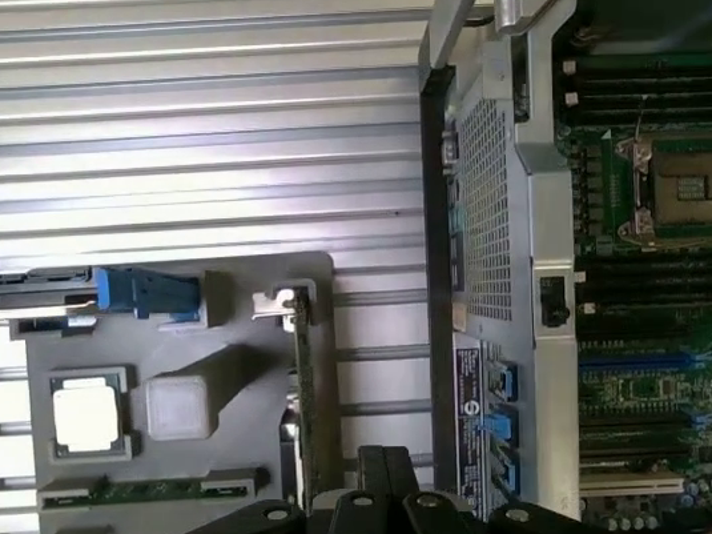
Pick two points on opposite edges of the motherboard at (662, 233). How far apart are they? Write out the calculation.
Actual size ≈ 31.9 cm
Edges: (662, 56), (662, 532)
Apparent size = 532 - 56 = 476 px
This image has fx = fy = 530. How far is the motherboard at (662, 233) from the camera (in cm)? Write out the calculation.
Depth = focal length * actual size / apparent size = 530 * 31.9 / 476 = 35.5 cm
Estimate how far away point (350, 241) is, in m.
0.373
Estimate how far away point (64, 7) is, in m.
0.371
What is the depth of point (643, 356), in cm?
35.2
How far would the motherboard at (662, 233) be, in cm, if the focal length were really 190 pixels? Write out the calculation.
Depth = focal length * actual size / apparent size = 190 * 31.9 / 476 = 12.7 cm
